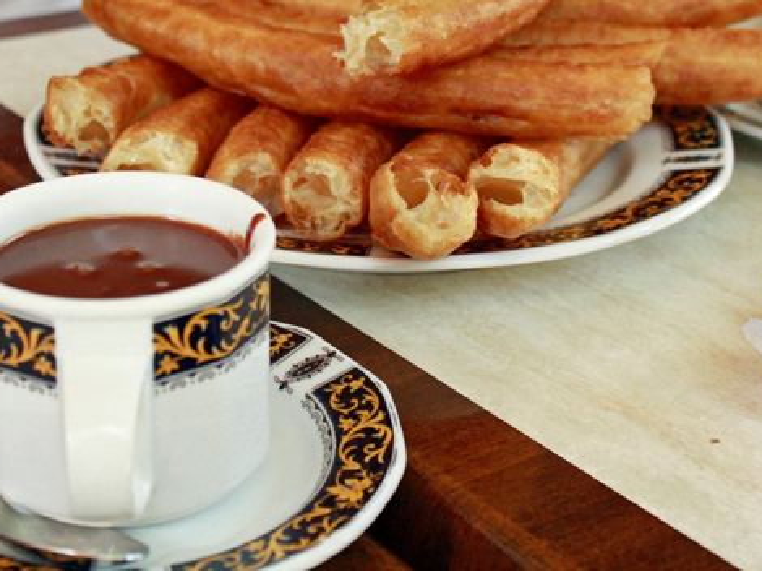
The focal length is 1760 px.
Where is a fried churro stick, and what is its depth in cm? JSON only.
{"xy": [370, 99], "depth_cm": 61.5}
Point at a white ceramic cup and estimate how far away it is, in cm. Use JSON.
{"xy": [119, 360], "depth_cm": 44.2}
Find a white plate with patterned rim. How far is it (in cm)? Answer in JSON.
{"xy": [582, 224], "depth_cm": 59.9}
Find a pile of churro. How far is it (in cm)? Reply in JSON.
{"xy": [399, 75], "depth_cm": 61.0}
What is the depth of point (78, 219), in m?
0.489
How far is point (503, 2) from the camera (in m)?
0.619
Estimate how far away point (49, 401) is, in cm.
45.0
